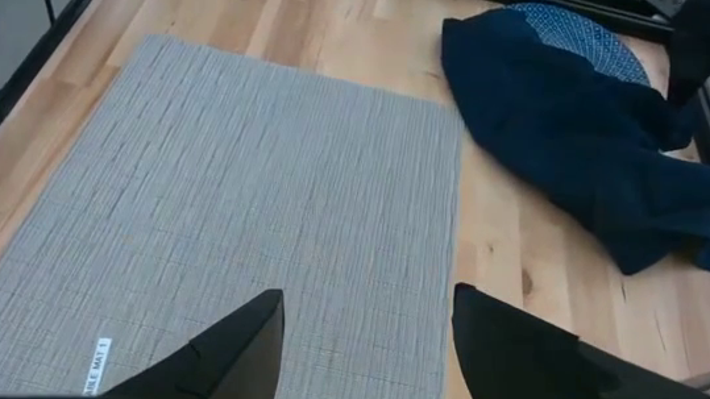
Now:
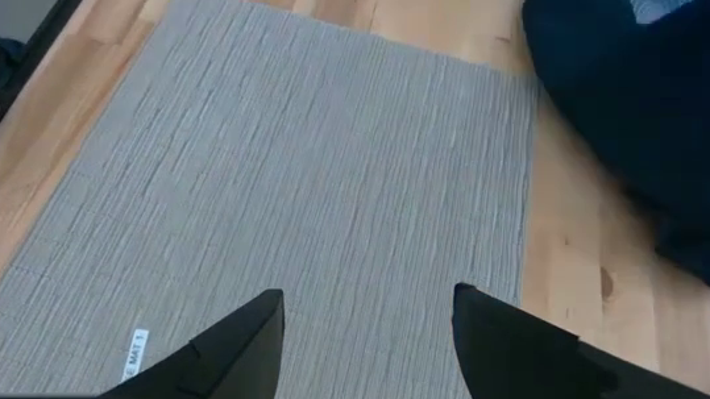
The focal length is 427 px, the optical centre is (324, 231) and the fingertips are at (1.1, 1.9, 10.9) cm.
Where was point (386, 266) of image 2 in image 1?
[328, 275]
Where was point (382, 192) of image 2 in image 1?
[325, 210]
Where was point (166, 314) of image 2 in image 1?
[128, 323]
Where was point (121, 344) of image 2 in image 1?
[86, 352]
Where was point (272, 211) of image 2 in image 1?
[225, 229]
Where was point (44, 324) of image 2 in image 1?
[13, 337]
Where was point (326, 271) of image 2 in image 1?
[274, 281]
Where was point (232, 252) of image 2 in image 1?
[189, 266]
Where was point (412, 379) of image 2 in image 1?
[353, 374]
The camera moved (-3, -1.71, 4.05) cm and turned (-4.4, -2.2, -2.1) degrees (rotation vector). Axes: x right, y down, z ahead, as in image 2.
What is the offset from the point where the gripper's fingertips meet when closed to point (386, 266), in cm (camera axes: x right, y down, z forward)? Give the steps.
Match in image 1: (328, 275)
Lens distortion: small
Without the rotation = (328, 275) rotated by (4.4, 2.2, 2.1) degrees = (343, 243)
Parallax in x = 343 - 386 = -43 px
Pixels from centre = 343 - 324 = 19 px
Depth = (focal length * move right - pixels from centre * move ahead) / parallax = (427 * (-3) - 19 * 4.05) / (-43) = (-1281 - 76.95) / (-43) = -1357.95 / (-43) = 31.6 cm
Right of the camera = (x - centre x) * depth / focal length = (386 - 324) * 31.6 / 427 = 4.6 cm
Down from the camera = (y - centre y) * depth / focal length = (266 - 231) * 31.6 / 427 = 2.6 cm
From the fingertips = (right, down, depth) - fingertips = (4.6, 2.6, 31.6) - (1.1, 1.9, 10.9) = (3.5, 0.7, 20.7) cm
Would the fingertips close on that exact spot? no
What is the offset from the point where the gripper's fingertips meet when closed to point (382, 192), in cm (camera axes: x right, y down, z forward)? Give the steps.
Match in image 1: (325, 210)
Lens distortion: small
Without the rotation = (325, 210) rotated by (4.4, 2.2, 2.1) degrees = (343, 177)
Parallax in x = 343 - 382 = -39 px
Pixels from centre = 343 - 324 = 19 px
Depth = (focal length * move right - pixels from centre * move ahead) / parallax = (427 * (-3) - 19 * 4.05) / (-39) = (-1281 - 76.95) / (-39) = -1357.95 / (-39) = 34.8 cm
Right of the camera = (x - centre x) * depth / focal length = (382 - 324) * 34.8 / 427 = 4.7 cm
Down from the camera = (y - centre y) * depth / focal length = (192 - 231) * 34.8 / 427 = -3.2 cm
From the fingertips = (right, down, depth) - fingertips = (4.7, -3.2, 34.8) - (1.1, 1.9, 10.9) = (3.6, -5.1, 23.9) cm
Would the fingertips close on that exact spot? no
